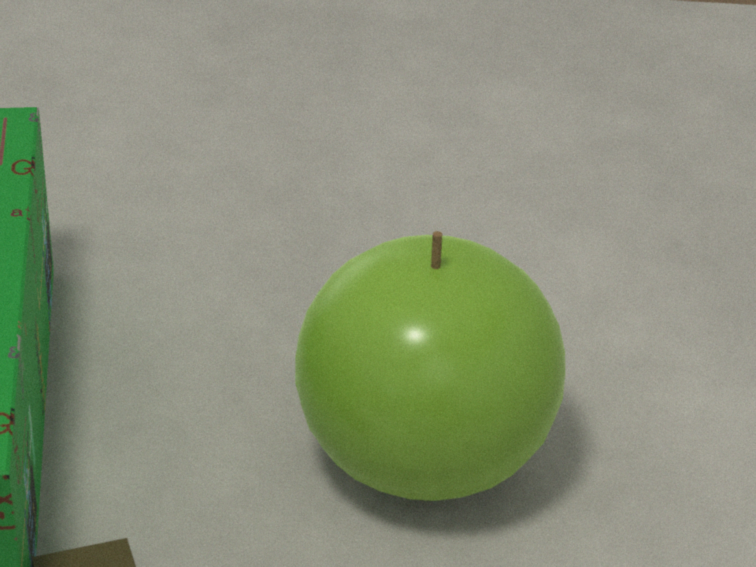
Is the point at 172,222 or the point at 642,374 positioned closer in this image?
the point at 642,374

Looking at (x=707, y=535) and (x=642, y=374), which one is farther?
(x=642, y=374)

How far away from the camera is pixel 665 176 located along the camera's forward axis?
0.647m

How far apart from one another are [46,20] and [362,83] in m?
0.127

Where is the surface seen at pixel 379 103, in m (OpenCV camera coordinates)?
(0.001, -0.064, 0.681)

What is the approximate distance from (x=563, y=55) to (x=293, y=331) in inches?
7.71

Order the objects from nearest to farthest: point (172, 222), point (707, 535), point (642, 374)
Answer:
point (707, 535), point (642, 374), point (172, 222)

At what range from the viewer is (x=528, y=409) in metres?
0.484

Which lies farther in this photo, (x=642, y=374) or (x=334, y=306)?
(x=642, y=374)

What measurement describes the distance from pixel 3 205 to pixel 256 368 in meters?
0.091

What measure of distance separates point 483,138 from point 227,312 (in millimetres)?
132

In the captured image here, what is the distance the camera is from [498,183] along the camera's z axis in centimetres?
64.1

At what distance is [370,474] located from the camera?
49.0 cm

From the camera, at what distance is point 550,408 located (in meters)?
0.493

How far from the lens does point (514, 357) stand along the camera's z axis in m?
0.479

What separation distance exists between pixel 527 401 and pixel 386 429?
0.037 meters

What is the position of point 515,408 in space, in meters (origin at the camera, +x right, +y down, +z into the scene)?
(0.035, 0.031, 0.481)

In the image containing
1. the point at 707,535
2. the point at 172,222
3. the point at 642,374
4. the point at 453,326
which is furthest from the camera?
the point at 172,222

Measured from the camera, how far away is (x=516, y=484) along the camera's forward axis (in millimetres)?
521

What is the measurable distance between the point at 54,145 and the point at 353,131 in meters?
0.103

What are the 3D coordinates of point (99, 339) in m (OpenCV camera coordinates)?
(-0.083, 0.017, 0.567)

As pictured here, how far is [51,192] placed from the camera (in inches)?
24.78

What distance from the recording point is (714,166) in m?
0.653
